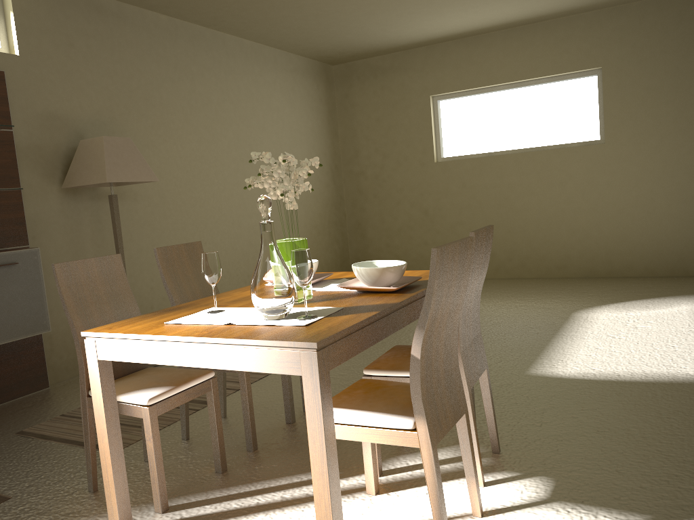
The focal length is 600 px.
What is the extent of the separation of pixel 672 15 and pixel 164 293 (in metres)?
5.89

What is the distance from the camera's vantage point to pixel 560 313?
5.32m

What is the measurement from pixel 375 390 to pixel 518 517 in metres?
0.68

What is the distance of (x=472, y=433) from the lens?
2370 mm

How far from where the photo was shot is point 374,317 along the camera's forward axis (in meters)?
2.01

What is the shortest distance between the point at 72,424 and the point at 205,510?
1556 mm

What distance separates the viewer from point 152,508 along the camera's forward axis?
2444 mm

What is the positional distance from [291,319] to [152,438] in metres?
0.83

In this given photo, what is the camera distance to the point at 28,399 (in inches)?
163

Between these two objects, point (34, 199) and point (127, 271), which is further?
point (127, 271)

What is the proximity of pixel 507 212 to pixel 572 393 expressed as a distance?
4.32m

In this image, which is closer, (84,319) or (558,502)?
(558,502)

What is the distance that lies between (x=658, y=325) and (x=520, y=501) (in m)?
2.98

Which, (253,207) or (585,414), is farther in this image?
(253,207)

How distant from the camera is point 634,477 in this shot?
2361mm

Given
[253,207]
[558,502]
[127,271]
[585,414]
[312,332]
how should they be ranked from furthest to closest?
[253,207]
[127,271]
[585,414]
[558,502]
[312,332]

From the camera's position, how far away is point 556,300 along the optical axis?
5.89 m

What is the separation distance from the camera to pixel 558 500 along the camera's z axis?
88.0 inches

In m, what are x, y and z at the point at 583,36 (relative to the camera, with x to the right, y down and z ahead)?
(2.65, -2.50, 6.73)

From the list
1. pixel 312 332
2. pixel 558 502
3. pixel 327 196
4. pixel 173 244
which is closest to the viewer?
pixel 312 332

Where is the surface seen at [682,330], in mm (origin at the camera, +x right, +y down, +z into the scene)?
(2462, 520, 4415)

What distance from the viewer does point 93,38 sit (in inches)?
191

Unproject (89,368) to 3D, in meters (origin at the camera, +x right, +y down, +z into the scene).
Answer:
(-0.93, 0.39, 2.18)
